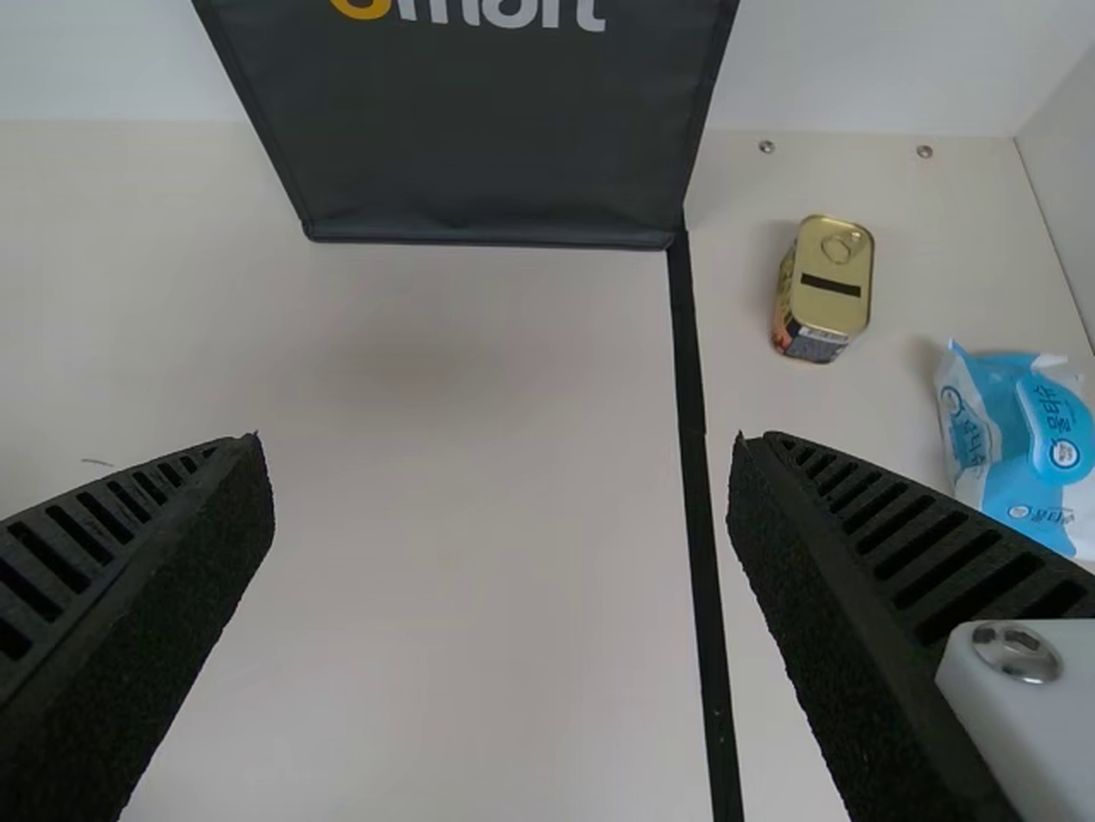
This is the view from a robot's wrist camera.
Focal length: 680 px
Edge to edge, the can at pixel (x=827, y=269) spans 0.061 m.
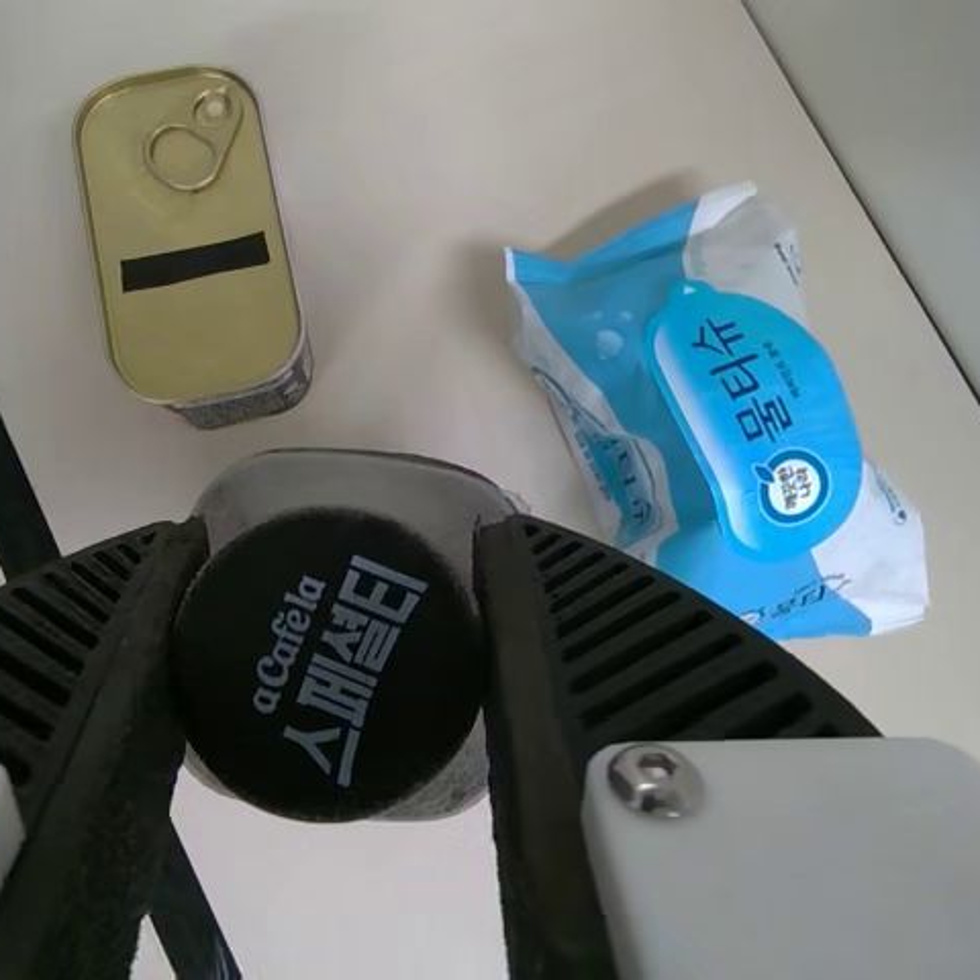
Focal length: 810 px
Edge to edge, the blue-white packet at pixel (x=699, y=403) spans 0.082 m.
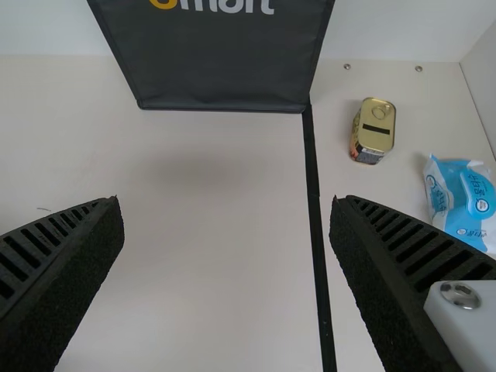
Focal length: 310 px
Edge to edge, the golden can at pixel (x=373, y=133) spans 0.061 m.
